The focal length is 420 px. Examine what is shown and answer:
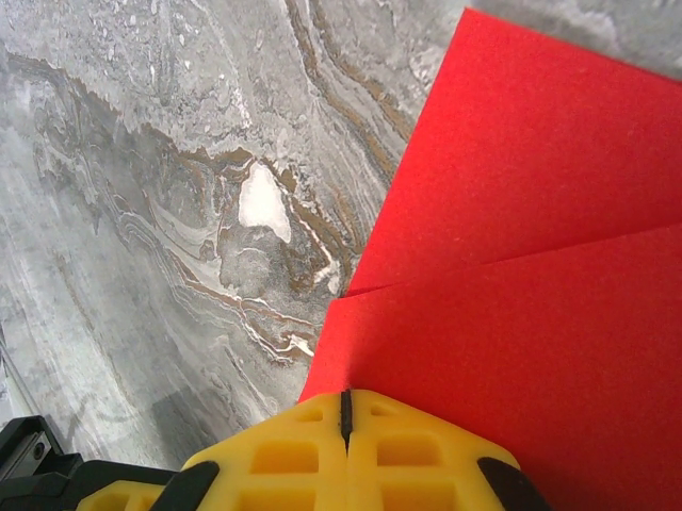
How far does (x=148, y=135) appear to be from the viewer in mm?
140

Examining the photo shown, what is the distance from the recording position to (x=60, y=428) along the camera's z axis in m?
0.380

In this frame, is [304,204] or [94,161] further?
[94,161]

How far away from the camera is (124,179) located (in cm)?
16.2

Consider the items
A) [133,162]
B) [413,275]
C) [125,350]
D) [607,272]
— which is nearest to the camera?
[607,272]

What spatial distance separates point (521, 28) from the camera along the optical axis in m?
0.056

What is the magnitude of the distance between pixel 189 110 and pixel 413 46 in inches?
3.00

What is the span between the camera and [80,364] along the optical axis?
0.275 metres

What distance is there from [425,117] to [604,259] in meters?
0.034

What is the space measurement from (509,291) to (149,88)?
127 millimetres

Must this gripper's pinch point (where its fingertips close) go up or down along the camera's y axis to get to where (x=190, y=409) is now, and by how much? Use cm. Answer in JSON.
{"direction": "down", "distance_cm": 2.5}

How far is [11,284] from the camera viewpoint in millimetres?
408

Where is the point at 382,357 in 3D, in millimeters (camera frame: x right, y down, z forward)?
(8, 21, 85)

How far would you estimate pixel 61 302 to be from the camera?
27.8 centimetres

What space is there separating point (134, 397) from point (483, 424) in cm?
19.2

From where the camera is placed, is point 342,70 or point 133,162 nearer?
point 342,70

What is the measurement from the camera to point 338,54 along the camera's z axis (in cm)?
7.9

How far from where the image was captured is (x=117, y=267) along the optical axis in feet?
0.614

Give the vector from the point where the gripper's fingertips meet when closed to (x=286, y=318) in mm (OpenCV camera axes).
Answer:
(-16, -19, 14)

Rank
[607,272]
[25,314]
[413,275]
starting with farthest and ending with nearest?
[25,314]
[413,275]
[607,272]

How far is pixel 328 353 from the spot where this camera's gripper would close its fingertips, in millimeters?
14

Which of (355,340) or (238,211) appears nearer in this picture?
(355,340)

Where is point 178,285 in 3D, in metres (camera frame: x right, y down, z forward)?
(-0.058, 0.011, 0.147)

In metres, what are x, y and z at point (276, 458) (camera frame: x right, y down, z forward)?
(-0.011, 0.035, 0.072)

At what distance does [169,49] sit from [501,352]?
12.0 centimetres

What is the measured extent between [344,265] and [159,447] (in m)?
0.165

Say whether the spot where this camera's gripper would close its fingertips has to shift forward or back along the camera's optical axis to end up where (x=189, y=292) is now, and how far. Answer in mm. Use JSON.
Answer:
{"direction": "forward", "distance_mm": 49}
